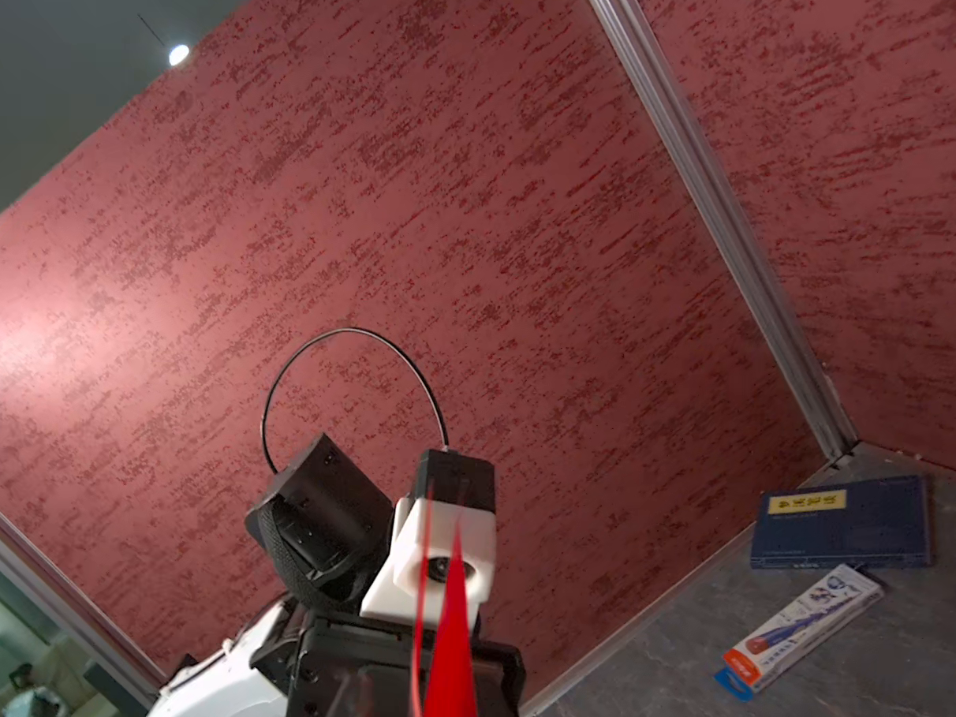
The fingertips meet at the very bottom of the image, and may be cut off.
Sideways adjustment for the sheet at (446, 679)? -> right by 4mm
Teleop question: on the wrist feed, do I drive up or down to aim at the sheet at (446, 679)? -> up
